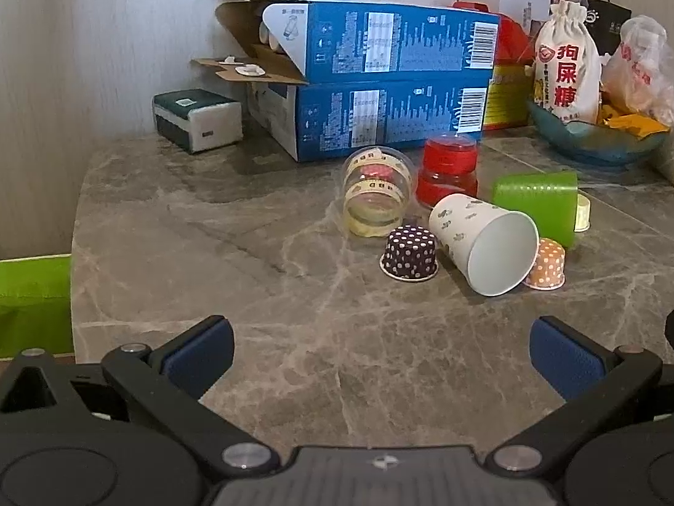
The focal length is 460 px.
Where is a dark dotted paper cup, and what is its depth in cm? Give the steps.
Pixel: (410, 251)
Endpoints: (409, 225), (409, 281)
Span in pixels = 281 - 225 = 56 px
Real span ≈ 4.7 cm
Depth = focal length × real span / span in pixels = 460 × 4.7 / 56 = 38.6 cm
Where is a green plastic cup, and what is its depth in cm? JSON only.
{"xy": [546, 196], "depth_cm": 40.4}
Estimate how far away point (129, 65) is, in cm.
62.0
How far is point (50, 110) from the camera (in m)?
0.572
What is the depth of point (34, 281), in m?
0.366
